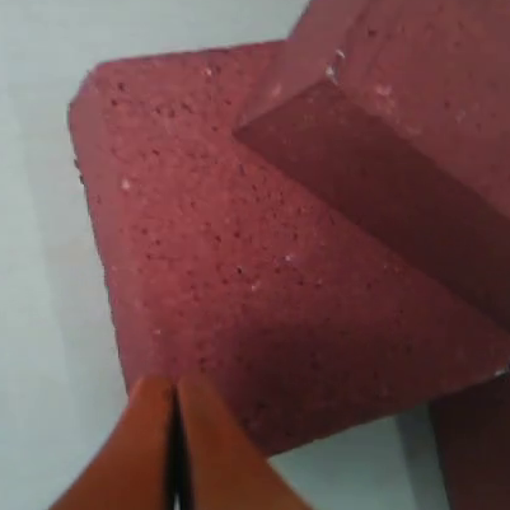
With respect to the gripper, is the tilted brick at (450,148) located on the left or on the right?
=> Right.
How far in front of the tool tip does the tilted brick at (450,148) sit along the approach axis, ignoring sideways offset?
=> Approximately 4.7 centimetres.
